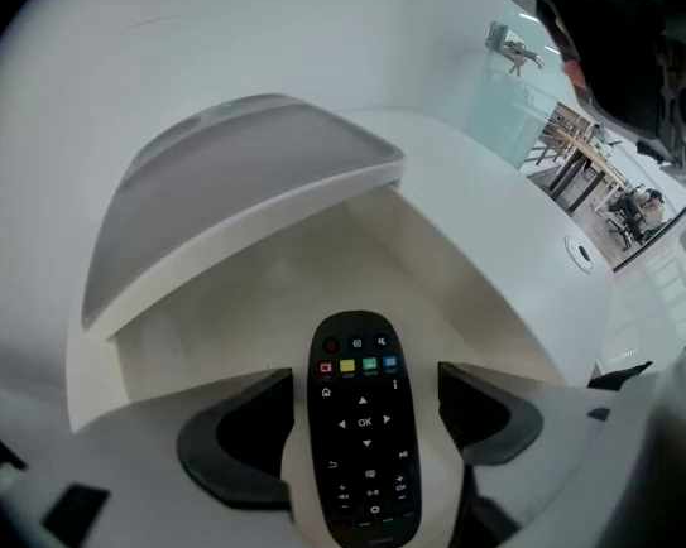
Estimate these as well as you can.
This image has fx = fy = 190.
(1) Does pixel x=499, y=140 lie farther from the camera than pixel x=519, y=255? Answer yes or no.
Solution: Yes
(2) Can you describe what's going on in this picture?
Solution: A gripper with two dark fingers is positioned around a black remote control, which is over a pale, open compartment in a white surface. In the background at the upper right there is a glass panel, a table with dark legs and a person sitting on a chair.
(3) Distance from camera: which is greater, the remote control at x=364, y=389 or pixel x=524, y=307?
Solution: pixel x=524, y=307
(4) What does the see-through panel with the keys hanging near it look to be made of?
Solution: Glass
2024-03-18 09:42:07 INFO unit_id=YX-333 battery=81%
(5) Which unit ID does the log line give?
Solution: YX-333
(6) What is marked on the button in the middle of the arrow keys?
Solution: It is marked with the letters OK in white.
